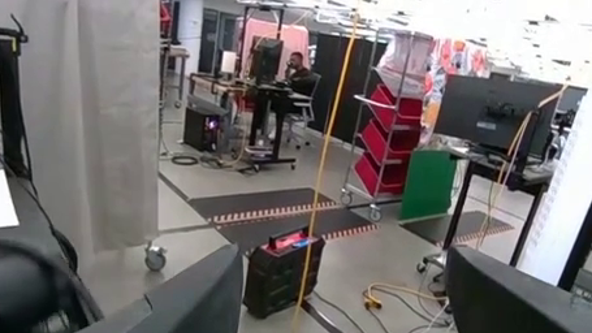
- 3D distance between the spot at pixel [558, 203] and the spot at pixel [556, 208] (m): 0.02
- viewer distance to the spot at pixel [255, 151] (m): 4.83
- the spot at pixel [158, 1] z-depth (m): 2.05
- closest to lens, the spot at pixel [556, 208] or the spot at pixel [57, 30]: spot at pixel [556, 208]
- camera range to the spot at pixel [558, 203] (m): 1.33
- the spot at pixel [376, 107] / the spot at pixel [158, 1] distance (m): 2.28
